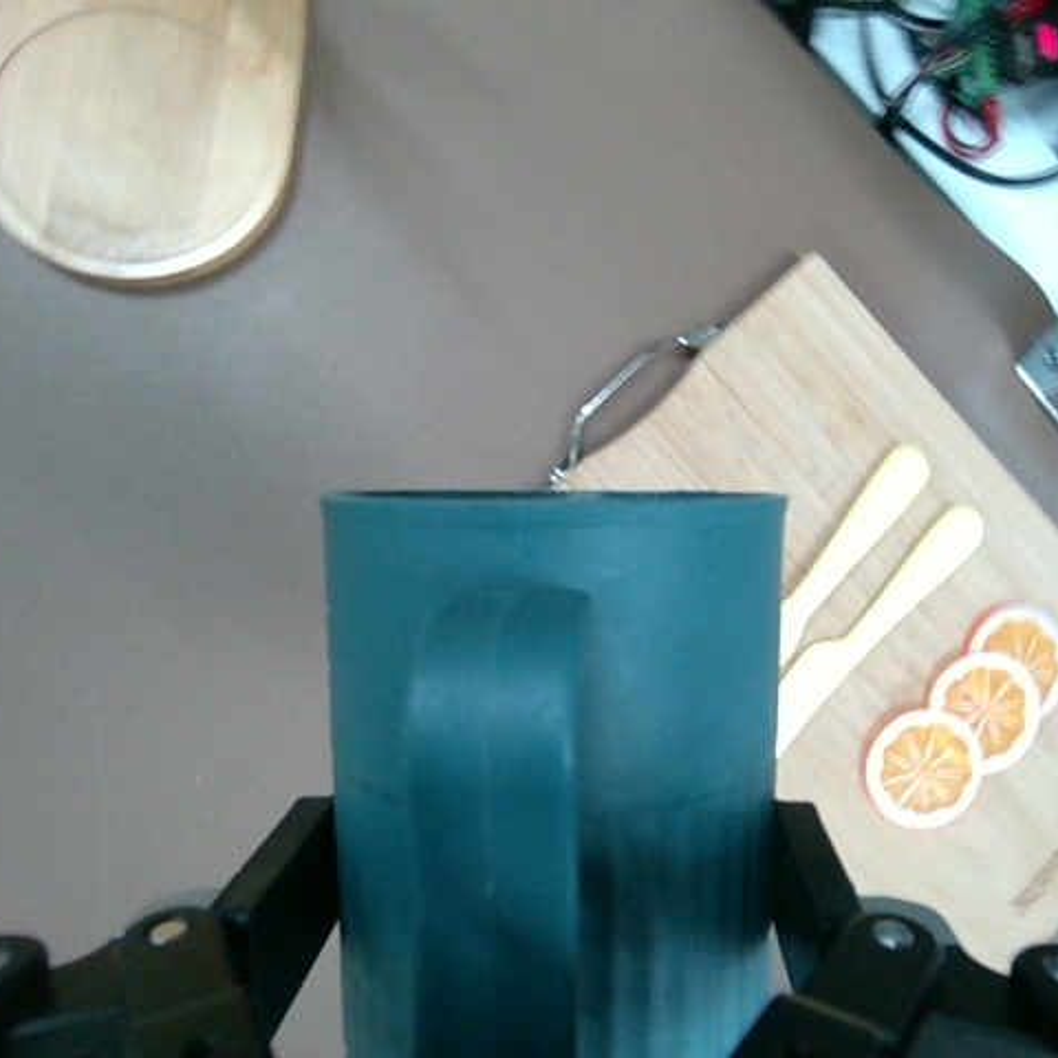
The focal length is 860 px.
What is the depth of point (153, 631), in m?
0.374
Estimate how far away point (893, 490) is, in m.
0.414
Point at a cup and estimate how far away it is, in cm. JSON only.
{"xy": [554, 660], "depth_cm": 9.7}
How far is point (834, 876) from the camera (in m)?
0.127
